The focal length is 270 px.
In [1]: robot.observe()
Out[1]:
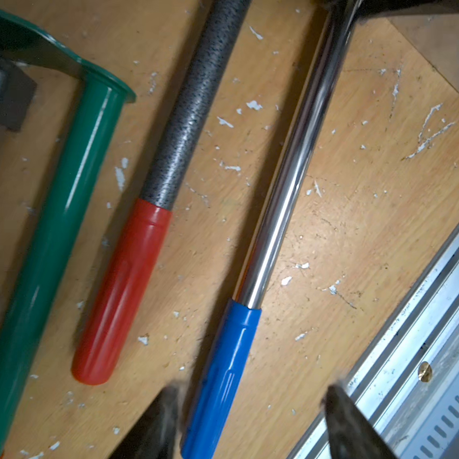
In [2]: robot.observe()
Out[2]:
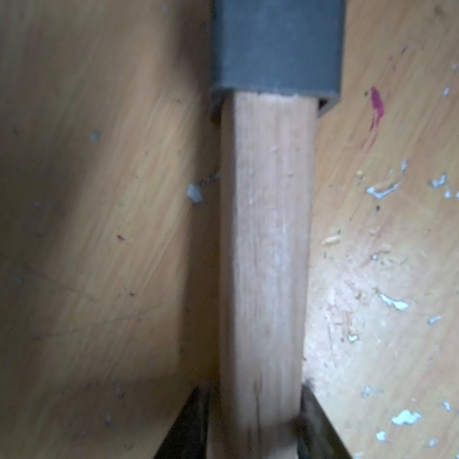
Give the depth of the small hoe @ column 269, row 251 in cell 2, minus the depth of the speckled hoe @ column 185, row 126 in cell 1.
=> -0.088 m
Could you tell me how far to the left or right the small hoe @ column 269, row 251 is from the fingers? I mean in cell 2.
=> right by 0.007 m
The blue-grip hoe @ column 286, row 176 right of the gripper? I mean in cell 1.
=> yes
